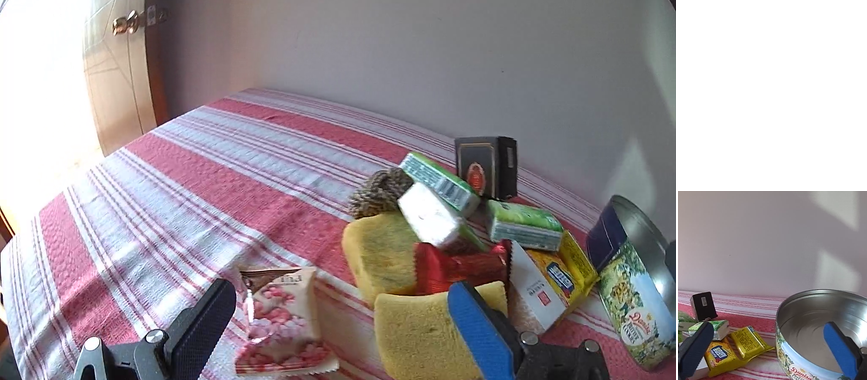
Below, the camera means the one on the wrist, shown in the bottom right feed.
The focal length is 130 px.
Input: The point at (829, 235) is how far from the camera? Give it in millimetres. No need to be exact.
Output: Approximately 355 mm.
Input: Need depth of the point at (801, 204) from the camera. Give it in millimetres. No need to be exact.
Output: It's 331 mm away.
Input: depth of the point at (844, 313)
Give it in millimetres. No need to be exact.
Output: Somewhere near 322 mm.
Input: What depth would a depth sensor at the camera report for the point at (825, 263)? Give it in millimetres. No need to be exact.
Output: 389 mm.
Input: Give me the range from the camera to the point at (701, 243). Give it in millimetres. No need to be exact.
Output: Estimated at 403 mm.
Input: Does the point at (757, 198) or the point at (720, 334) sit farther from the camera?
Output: The farther one is the point at (757, 198).
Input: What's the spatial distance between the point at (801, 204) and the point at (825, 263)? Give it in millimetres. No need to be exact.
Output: roughly 195 mm
